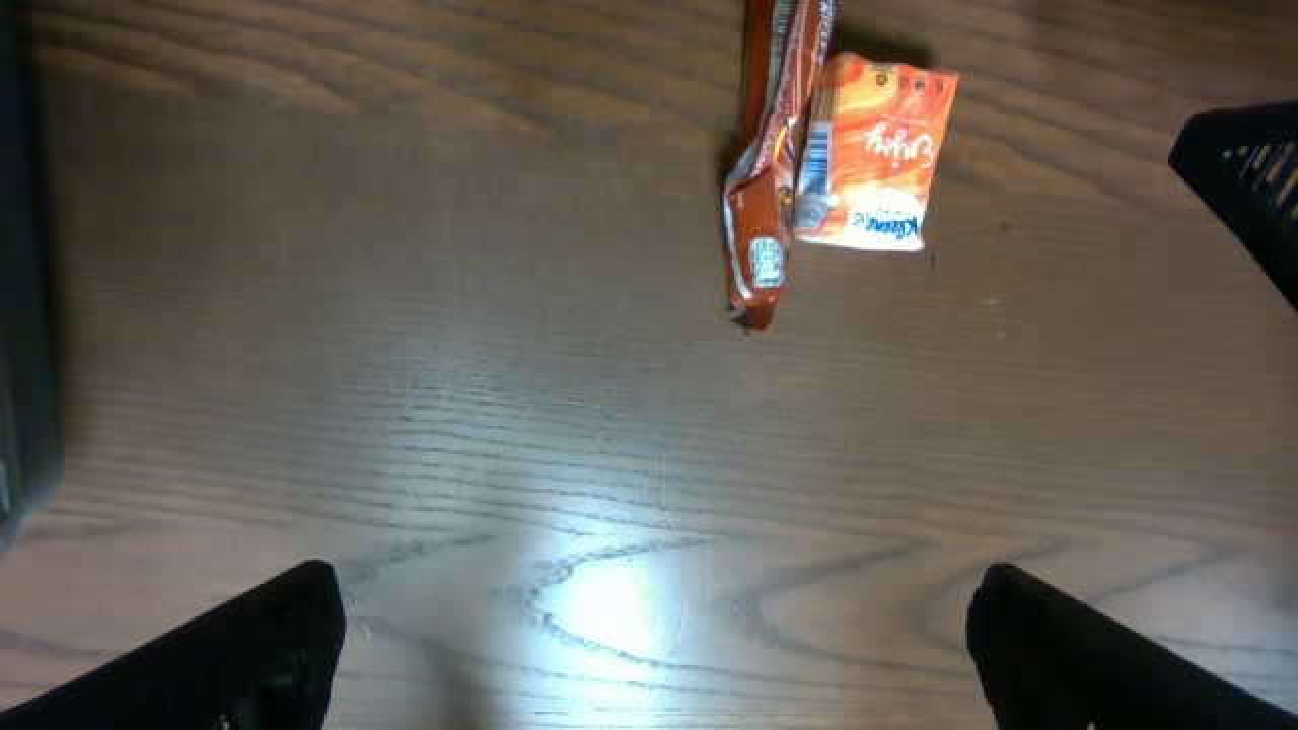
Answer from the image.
- For the long orange-brown snack wrapper @ x=767, y=140 to reach the location of the packet @ x=881, y=108, what distances along the camera's left/right, up/down and forward/back are needed? Give it in centimetres. No need to be exact.
- 5 cm right; 1 cm up; 0 cm forward
- Is the packet narrow enough to go between the gripper's fingers at their full opening of 11 cm? (yes/no)
- yes
